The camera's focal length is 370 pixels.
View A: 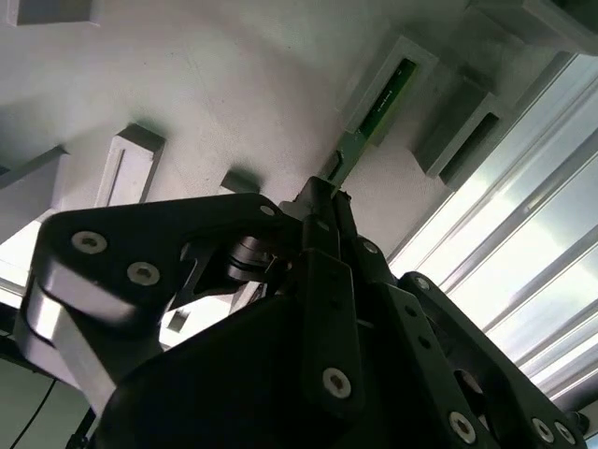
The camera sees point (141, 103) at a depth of 15.4 cm.
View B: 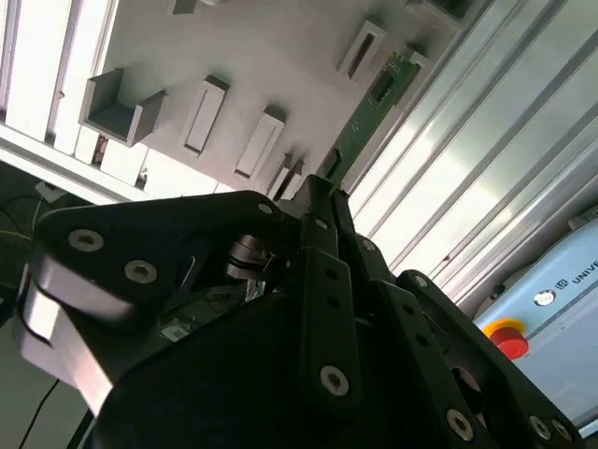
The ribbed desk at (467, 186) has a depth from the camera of 30.9 cm.
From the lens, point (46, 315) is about 7.2 cm away.
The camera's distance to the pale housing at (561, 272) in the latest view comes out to 30.0 cm.
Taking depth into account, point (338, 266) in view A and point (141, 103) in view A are 11.4 cm apart.
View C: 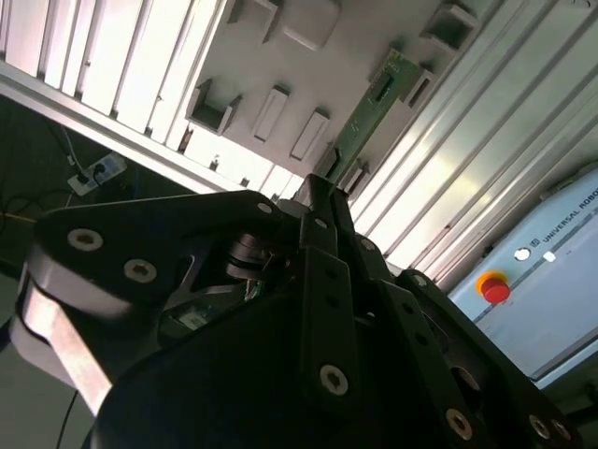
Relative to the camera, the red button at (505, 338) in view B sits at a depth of 31.9 cm.
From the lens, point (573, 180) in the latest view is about 38.6 cm away.
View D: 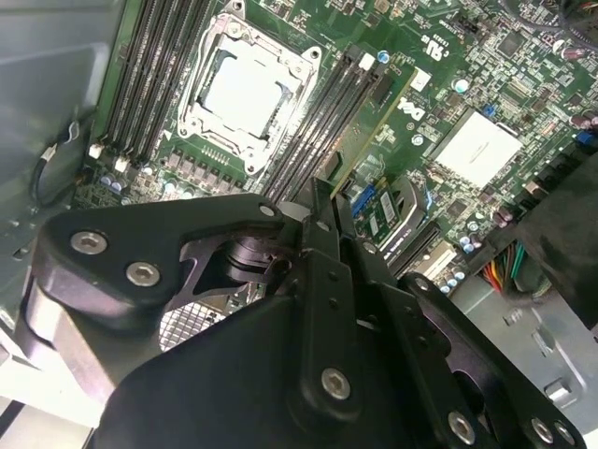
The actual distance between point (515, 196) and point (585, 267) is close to 8.6 cm.
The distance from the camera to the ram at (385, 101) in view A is 13.0 cm.
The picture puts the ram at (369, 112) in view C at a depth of 16.3 cm.
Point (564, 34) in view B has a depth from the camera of 24.7 cm.
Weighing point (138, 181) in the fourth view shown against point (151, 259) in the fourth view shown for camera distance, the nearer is point (151, 259) in the fourth view shown.
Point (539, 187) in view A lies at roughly 17.1 cm from the camera.
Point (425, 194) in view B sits 31.4 cm from the camera.
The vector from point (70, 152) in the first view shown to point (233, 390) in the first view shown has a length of 15.4 cm.
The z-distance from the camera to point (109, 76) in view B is 25.4 cm.
